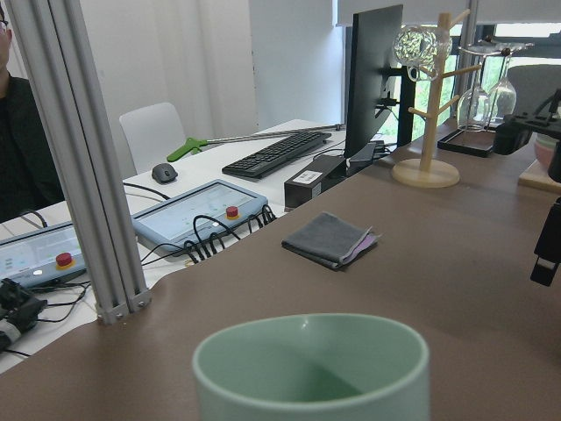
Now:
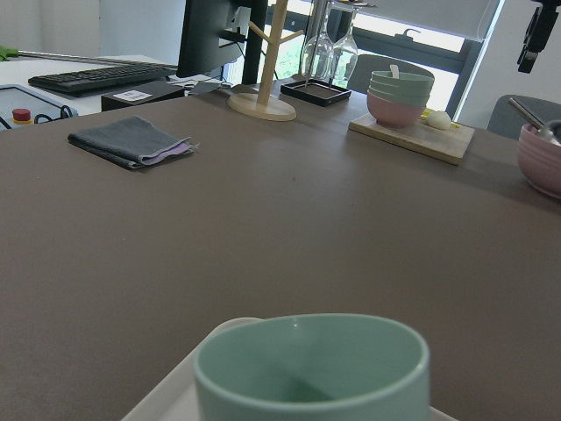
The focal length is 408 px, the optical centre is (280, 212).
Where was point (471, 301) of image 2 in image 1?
out of view
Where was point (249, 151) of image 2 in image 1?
[424, 231]
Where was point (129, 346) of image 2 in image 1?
out of view
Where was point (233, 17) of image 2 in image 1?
[385, 87]
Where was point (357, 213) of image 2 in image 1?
[545, 296]
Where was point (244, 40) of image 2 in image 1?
[396, 103]
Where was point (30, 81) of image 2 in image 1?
[223, 170]
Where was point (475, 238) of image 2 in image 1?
out of view
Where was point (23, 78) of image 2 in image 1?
[217, 168]
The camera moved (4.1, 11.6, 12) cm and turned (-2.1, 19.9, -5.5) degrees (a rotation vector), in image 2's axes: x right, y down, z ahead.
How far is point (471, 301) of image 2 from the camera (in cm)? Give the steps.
Same point in image 1: out of view, so can't triangulate
Estimated depth ≈ 41.0 cm
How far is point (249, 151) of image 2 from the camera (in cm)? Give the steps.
Same point in image 1: (424, 231)
Lens distortion: small
With the camera's turn undone = (424, 231) rotated by (2.1, -19.9, 5.5) degrees = (275, 222)
Disparity in y = 222 - 151 = 71 px
Pixels from centre = 222 - 212 = 10 px
Depth = (focal length · move down - pixels from centre · move ahead) / disparity = (408 · 11.6 - 10 · 12) / 71 = (4732.8 - 120) / 71 = 4612.8 / 71 = 65.0 cm
